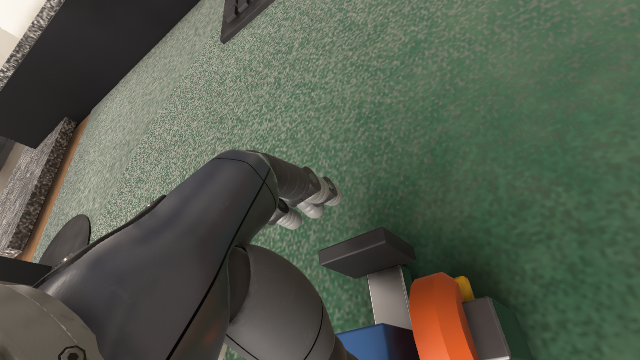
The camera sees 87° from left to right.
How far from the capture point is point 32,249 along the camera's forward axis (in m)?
0.999

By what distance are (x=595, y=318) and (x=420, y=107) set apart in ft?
0.700

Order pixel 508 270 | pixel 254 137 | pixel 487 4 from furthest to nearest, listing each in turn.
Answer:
pixel 254 137 > pixel 487 4 > pixel 508 270

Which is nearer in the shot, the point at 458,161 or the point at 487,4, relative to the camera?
the point at 458,161

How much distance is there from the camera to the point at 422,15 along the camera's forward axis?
387 mm

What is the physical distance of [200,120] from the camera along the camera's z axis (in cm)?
63.7

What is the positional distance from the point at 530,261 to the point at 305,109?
12.24 inches

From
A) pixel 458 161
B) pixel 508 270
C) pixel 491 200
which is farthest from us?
pixel 458 161

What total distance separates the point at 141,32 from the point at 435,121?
1046 millimetres

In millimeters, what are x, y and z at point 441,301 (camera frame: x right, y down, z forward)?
(62, 62, 174)

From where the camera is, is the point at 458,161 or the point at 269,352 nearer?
the point at 269,352

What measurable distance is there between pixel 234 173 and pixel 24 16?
1818mm

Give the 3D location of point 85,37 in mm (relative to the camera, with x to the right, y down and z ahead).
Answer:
(-710, -432, 1034)

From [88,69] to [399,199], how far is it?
4.034 ft

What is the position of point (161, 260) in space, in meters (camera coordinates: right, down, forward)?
(-0.036, 0.018, 0.077)

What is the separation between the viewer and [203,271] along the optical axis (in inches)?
3.24

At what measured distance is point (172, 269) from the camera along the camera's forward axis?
0.254 feet

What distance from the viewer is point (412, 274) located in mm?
271

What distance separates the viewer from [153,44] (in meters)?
1.072

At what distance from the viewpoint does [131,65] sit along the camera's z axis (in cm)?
112.7

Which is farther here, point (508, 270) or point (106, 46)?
point (106, 46)

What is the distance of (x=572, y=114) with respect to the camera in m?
0.247

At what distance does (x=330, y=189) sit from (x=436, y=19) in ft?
0.898
